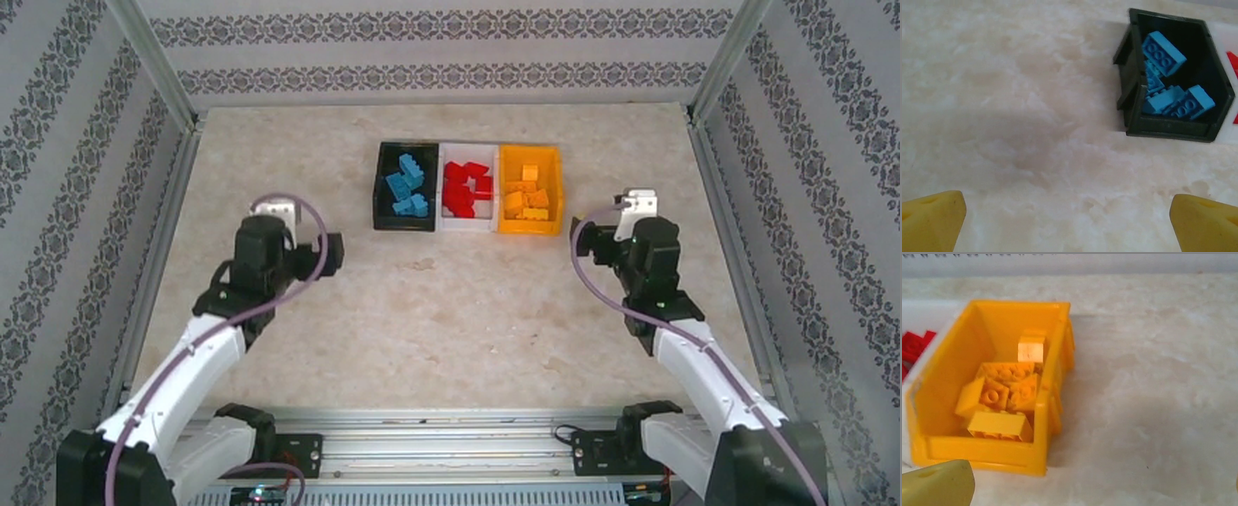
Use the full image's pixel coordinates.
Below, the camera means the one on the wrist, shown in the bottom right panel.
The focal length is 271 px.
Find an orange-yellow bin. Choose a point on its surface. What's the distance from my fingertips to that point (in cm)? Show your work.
Where the fingertips would meet: pixel (1106, 473), depth ≈ 9.3 cm
Orange-yellow bin: pixel (946, 389), depth ≈ 26.6 cm
Forward = object depth − fingertip depth = 26.6 − 9.3 = 17.3 cm
Right of the fingertips ≈ -15.7 cm
Down from the fingertips ≈ -1.7 cm
Straight-line distance = √(forward² + right² + down²) = √(17.3² + (-15.7)² + (-1.7)²) = 23.4 cm
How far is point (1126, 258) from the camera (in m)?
0.485
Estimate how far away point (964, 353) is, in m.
0.293
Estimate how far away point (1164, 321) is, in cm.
40.3
